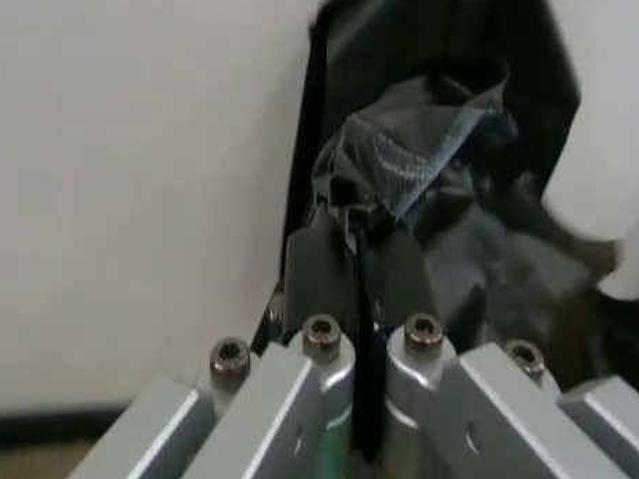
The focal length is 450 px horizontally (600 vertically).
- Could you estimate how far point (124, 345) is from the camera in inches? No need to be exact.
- 22 inches
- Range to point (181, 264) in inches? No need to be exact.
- 20 inches
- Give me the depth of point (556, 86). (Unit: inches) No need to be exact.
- 19 inches
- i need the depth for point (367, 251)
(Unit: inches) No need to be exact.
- 5 inches
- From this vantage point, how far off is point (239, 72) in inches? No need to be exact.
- 17 inches
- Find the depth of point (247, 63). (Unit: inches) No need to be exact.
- 17 inches
